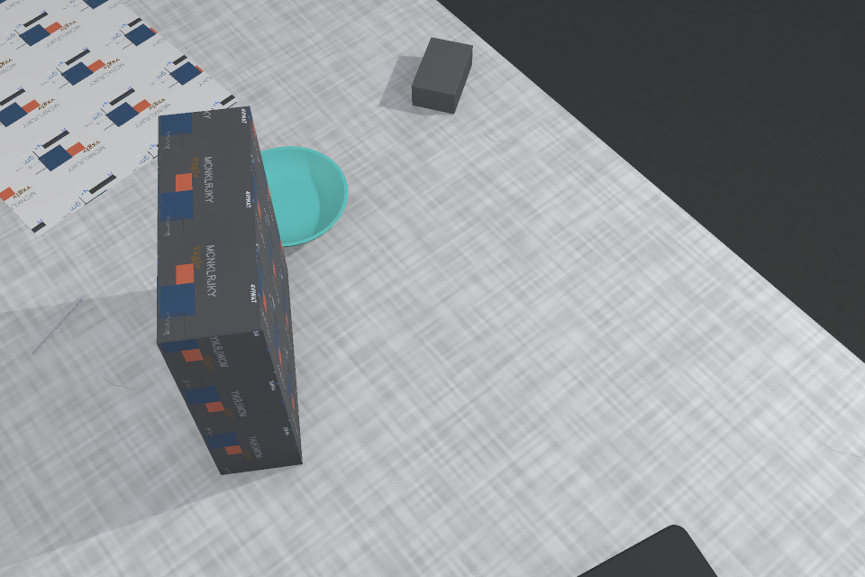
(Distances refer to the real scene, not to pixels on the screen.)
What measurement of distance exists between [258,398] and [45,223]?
321 mm

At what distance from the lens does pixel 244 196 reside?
0.597 metres

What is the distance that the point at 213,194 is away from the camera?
59.8 cm

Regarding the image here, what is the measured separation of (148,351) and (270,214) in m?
0.156

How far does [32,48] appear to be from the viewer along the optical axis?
93.2cm

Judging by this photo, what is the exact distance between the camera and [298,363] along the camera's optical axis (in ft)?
2.472

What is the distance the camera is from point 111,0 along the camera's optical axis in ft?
3.167

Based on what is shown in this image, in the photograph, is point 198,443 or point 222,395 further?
point 198,443

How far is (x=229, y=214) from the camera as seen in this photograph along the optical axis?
1.937ft

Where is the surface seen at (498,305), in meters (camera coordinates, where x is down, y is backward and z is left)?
(0.013, -0.780, -0.052)

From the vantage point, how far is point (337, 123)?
0.881 meters

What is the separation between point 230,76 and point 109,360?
29.8cm

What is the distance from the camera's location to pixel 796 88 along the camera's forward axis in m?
2.135

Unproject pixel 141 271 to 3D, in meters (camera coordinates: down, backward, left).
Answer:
(-0.013, -0.798, 0.232)

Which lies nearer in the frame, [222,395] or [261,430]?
[222,395]

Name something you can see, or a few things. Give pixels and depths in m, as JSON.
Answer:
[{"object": "box", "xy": [225, 290], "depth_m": 0.562}]

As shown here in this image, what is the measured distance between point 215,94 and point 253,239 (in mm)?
362

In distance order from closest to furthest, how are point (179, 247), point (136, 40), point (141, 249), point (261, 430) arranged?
point (179, 247) < point (261, 430) < point (141, 249) < point (136, 40)
